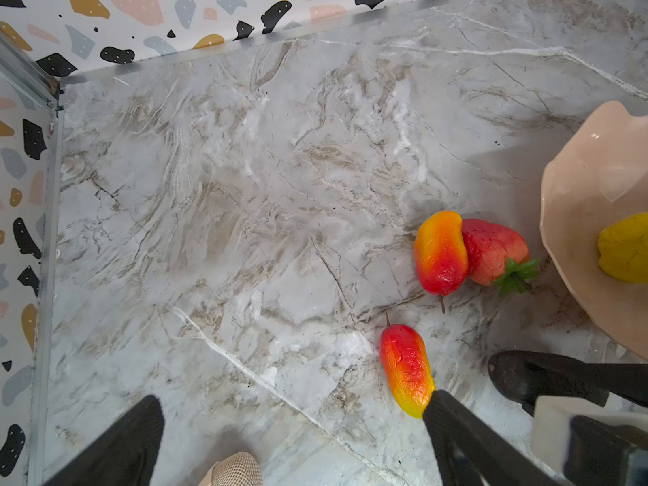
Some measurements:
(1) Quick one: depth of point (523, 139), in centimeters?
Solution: 35.9 centimeters.
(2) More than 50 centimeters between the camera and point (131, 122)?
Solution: No.
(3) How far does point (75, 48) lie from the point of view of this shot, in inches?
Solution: 13.9 inches.
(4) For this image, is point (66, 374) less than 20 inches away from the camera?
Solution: Yes.
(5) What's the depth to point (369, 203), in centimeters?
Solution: 33.2 centimeters.
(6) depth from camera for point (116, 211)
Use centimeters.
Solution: 31.9 centimeters.
